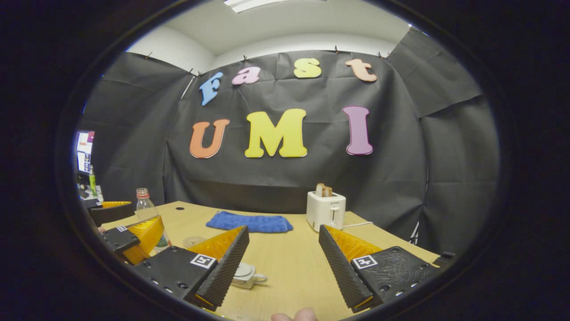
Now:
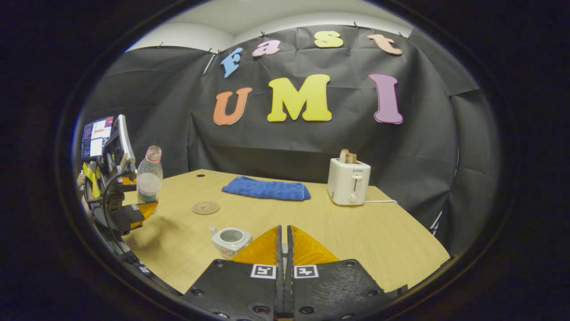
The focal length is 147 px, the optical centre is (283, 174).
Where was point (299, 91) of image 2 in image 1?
[277, 126]
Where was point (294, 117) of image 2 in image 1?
[271, 153]
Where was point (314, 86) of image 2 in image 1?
[290, 122]
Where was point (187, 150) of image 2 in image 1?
[163, 180]
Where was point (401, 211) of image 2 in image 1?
[378, 230]
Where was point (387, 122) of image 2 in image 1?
[358, 154]
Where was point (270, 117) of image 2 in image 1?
[247, 153]
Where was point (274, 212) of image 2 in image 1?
[263, 245]
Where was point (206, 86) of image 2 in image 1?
[184, 112]
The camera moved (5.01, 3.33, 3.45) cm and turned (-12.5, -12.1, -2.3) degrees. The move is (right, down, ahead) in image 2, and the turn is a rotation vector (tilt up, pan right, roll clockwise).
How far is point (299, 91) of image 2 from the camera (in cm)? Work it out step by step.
In image 1: (277, 126)
Lens distortion: too large to triangulate
Estimated depth ≈ 71.0 cm
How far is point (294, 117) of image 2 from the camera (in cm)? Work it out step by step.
In image 1: (271, 153)
Lens distortion: too large to triangulate
Estimated depth ≈ 76.1 cm
